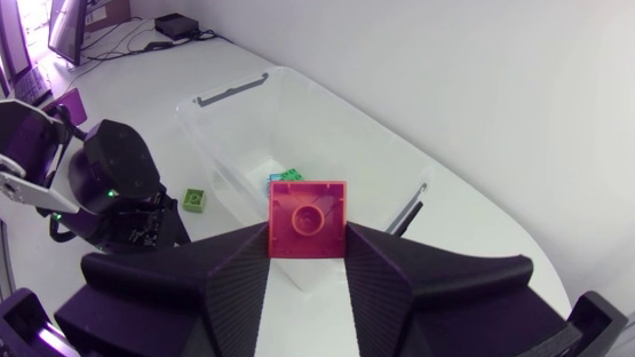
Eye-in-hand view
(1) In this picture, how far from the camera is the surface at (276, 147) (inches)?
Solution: roughly 18.3 in
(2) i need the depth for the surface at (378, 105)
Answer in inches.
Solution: roughly 24.4 in
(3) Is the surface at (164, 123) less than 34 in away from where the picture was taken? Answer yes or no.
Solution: yes
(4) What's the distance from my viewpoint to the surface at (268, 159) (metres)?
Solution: roughly 0.484 m
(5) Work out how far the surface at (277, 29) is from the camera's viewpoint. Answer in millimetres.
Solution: roughly 671 mm
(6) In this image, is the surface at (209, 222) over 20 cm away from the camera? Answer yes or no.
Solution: yes
